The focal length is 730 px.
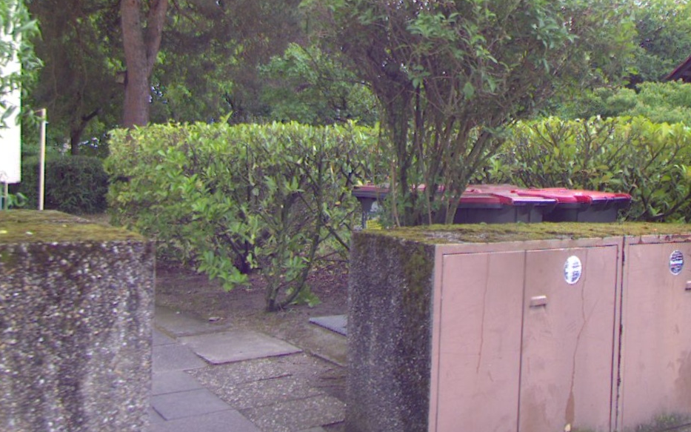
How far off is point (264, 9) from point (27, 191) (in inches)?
296

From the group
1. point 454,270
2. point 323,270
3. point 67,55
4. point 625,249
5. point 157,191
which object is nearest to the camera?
point 454,270

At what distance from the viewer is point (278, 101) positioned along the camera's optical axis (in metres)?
10.0

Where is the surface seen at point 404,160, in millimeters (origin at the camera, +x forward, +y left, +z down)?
(4311, -341, -318)

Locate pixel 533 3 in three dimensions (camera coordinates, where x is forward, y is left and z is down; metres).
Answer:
(3.57, -0.92, -1.01)

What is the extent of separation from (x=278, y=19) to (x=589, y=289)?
34.4ft

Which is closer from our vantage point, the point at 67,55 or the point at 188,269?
the point at 188,269

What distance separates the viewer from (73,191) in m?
15.3

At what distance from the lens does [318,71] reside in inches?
158

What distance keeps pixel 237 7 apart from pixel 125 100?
12.7ft

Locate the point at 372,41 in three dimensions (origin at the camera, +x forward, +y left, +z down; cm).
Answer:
(388, -15, -90)

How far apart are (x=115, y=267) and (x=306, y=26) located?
5.41m

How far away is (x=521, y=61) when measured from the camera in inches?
143

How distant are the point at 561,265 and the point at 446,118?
1159mm

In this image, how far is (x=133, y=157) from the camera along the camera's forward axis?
7.90 metres

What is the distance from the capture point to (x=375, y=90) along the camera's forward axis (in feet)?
13.3

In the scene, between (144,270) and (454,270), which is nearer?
(454,270)

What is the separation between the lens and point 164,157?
22.7 feet

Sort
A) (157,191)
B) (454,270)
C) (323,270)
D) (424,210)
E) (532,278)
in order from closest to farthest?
(454,270) < (532,278) < (424,210) < (157,191) < (323,270)

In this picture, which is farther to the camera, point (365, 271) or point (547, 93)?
point (547, 93)

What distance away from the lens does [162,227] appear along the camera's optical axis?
7222 mm

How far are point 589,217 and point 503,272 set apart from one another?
4.85 feet

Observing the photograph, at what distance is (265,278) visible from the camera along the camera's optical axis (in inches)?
253
